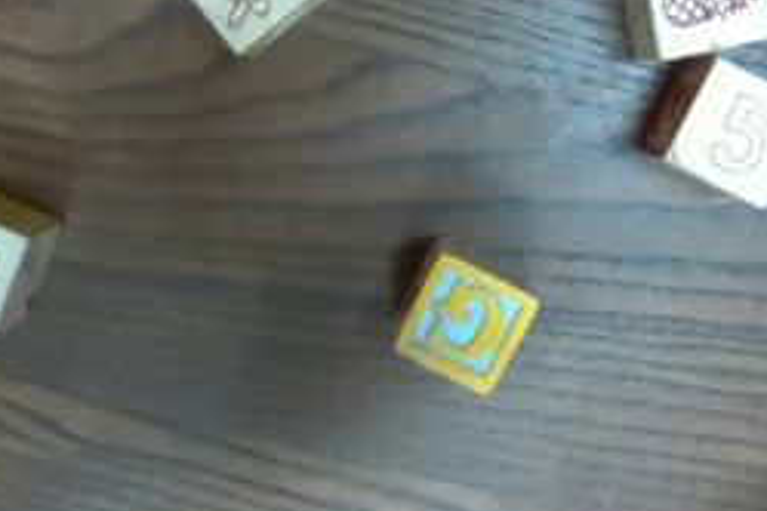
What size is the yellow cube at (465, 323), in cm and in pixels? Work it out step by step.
Physical size ≈ 3.0 cm
Edge pixels: (413, 297), (514, 348)
Apparent size = sqrt((514 - 413)^2 + (348 - 297)^2) = 113 px
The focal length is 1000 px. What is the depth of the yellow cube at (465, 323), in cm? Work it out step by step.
Depth = focal length * physical size / apparent size = 1000 * 3.0 / 113 = 26.5 cm
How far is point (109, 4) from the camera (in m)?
0.284
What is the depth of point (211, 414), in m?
0.304
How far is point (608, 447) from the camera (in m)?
0.302
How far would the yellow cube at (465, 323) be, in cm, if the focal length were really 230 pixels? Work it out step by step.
Depth = focal length * physical size / apparent size = 230 * 3.0 / 113 = 6.1 cm
